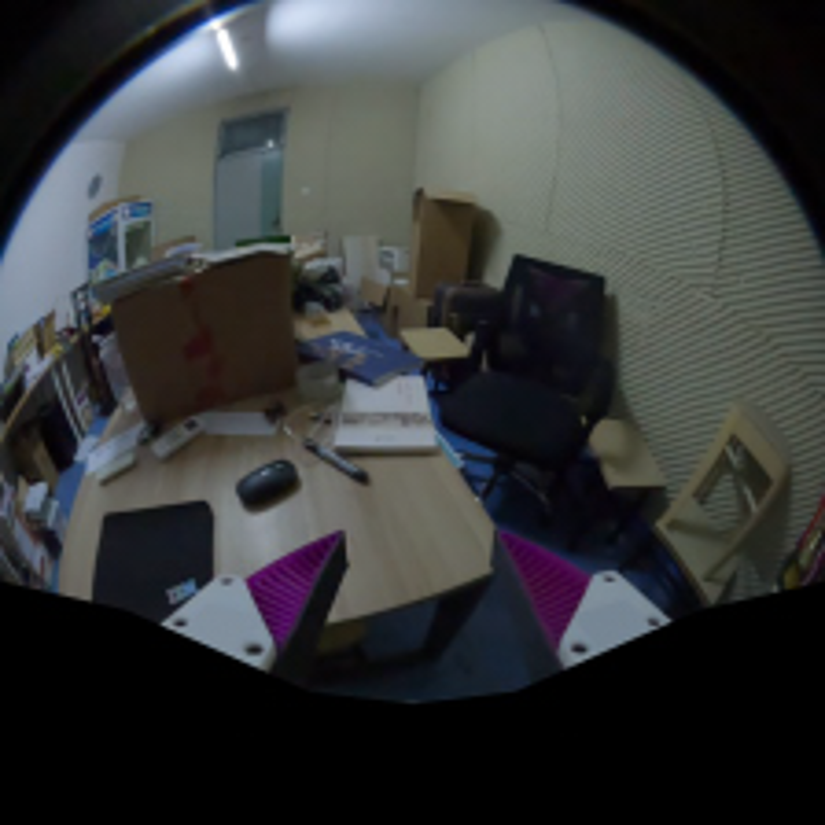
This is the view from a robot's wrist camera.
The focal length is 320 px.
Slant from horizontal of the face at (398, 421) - 1 deg
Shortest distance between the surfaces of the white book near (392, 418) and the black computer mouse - 3.4 inches
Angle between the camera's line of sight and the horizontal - 36 deg
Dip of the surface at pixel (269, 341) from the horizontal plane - 89 deg
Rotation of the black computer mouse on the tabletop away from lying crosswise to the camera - 38 deg
